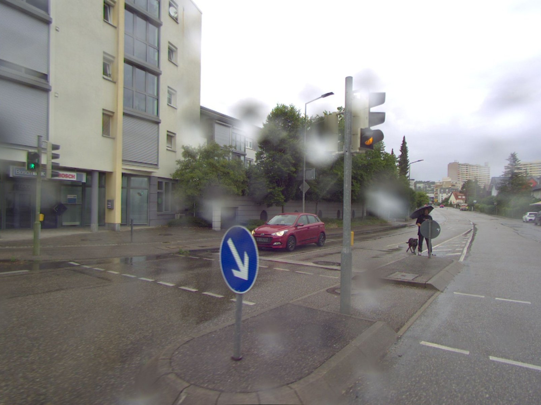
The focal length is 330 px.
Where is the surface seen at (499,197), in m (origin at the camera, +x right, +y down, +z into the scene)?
(54.33, -1.11, 79.43)

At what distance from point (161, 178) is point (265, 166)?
21.6 ft

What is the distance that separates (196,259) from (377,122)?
690 inches

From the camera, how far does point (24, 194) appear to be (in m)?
16.1

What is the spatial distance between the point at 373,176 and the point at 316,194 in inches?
373

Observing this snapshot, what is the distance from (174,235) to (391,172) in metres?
28.0

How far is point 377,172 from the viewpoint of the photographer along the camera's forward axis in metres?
37.9

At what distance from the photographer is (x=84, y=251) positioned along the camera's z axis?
36.3 ft

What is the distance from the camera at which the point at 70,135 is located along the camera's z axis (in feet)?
48.6

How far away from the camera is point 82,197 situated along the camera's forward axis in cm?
1762

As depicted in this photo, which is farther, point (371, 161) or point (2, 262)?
point (371, 161)

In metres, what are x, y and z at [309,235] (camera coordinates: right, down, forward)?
(1.70, 1.37, 14.31)

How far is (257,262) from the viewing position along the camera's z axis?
12.8m

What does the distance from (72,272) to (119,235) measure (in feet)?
15.0

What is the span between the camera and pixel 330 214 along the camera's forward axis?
35.4m

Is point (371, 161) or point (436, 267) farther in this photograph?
point (371, 161)

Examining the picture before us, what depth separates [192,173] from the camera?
19601 mm

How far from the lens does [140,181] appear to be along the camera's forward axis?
63.6ft

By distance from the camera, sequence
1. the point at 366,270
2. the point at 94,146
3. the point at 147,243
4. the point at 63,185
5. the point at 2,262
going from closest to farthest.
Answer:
the point at 366,270 < the point at 2,262 < the point at 147,243 < the point at 94,146 < the point at 63,185

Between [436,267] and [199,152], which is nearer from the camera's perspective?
[436,267]

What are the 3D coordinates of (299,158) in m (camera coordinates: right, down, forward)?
(1.88, -2.81, 21.95)

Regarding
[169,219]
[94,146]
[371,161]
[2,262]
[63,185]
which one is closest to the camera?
[2,262]

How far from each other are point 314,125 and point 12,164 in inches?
645
